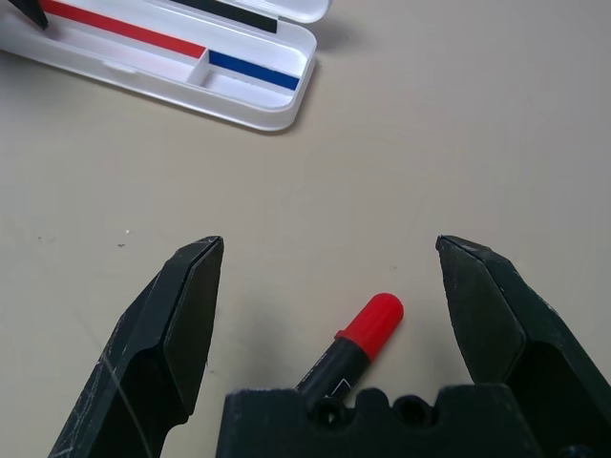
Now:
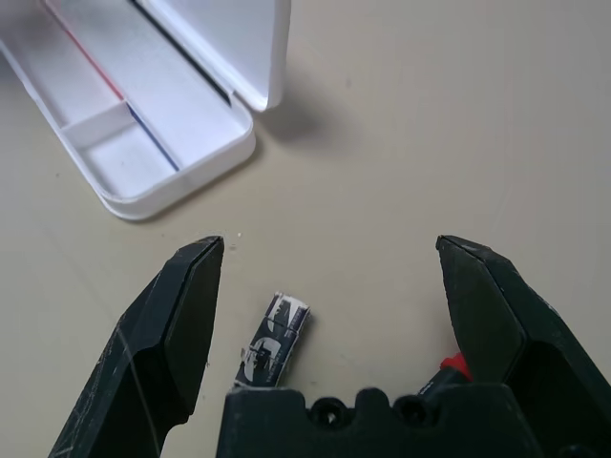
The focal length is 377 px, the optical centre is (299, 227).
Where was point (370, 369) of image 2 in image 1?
[269, 349]
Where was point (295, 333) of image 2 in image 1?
hidden
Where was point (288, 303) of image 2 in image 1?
hidden
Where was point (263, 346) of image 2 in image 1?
hidden
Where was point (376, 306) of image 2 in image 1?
[272, 288]
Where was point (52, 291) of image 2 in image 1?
out of view
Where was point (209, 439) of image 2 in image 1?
hidden
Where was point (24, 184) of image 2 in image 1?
out of view
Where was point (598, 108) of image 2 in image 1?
[464, 95]
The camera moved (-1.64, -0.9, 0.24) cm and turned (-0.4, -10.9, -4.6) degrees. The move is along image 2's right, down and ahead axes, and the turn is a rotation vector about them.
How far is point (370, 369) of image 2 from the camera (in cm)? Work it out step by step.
Match in image 1: (269, 349)
Lens distortion: small
Without the rotation = (269, 349) rotated by (0.4, 10.9, 4.6) degrees = (331, 346)
Parallax in x = 331 − 370 = -39 px
Pixels from centre = 331 − 299 = 32 px
Depth = (focal length × move right − pixels from centre × move ahead) / parallax = (377 × (-1.64) − 32 × 0.24) / (-39) = (-618.28 − 7.68) / (-39) = -625.96 / (-39) = 16.1 cm
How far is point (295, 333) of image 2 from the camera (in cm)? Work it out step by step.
Match in image 1: hidden, so can't triangulate
Estimated depth ≈ 15.3 cm
